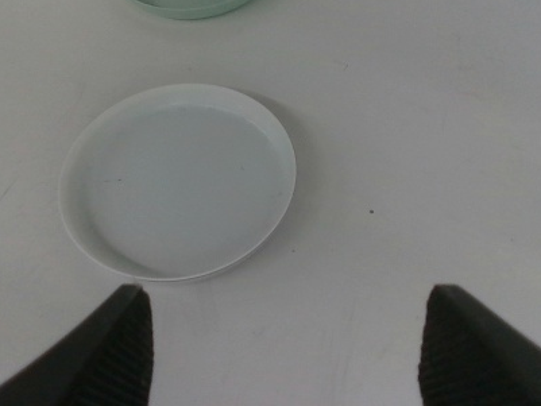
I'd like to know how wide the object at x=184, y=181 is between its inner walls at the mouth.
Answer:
18 centimetres.
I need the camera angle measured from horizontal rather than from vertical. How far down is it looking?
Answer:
59°.
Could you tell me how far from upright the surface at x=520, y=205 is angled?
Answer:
90°.
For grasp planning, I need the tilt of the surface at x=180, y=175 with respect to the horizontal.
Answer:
0°.
